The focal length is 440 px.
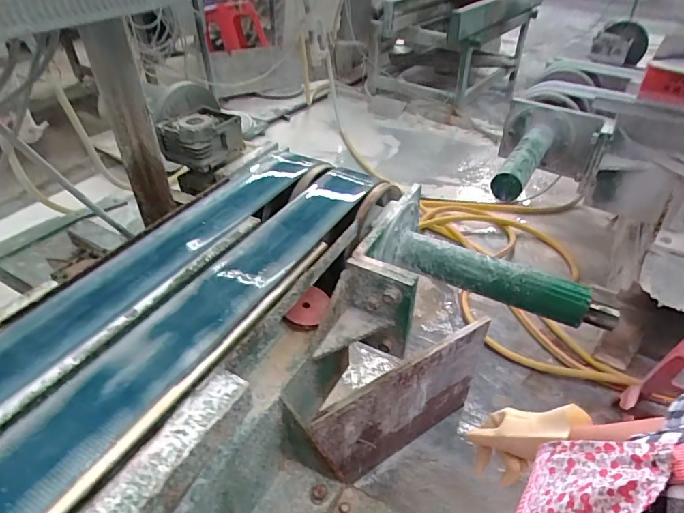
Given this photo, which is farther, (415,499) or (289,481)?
(415,499)

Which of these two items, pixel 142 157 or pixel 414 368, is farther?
pixel 414 368

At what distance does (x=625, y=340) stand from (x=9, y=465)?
64.99 inches

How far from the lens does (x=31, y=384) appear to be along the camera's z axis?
58.7 cm

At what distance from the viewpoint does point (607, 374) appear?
1443 millimetres

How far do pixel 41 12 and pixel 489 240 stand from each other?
199.9cm

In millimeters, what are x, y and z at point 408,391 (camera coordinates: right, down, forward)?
(169, 338, 1090)

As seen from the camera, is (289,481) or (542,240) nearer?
(289,481)

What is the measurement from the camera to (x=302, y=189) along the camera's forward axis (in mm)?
941

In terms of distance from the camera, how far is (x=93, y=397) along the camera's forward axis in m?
0.565

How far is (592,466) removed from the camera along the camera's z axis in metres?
0.226

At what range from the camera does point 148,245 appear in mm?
800

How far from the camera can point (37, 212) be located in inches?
82.19

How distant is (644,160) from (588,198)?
0.213 meters

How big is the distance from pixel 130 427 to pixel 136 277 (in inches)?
10.97

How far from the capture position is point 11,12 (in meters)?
0.444

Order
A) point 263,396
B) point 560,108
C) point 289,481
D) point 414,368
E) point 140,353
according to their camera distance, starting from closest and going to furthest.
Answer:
point 140,353
point 263,396
point 289,481
point 414,368
point 560,108

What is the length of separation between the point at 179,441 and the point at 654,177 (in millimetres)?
1629

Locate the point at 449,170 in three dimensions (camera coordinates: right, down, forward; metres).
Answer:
(0.694, -0.551, 2.790)

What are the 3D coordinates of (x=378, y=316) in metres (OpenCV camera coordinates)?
(0.071, 0.116, 0.844)

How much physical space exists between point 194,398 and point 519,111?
1.393 m

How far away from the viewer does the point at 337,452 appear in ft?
3.438

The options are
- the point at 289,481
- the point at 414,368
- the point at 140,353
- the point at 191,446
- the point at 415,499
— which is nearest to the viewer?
the point at 191,446
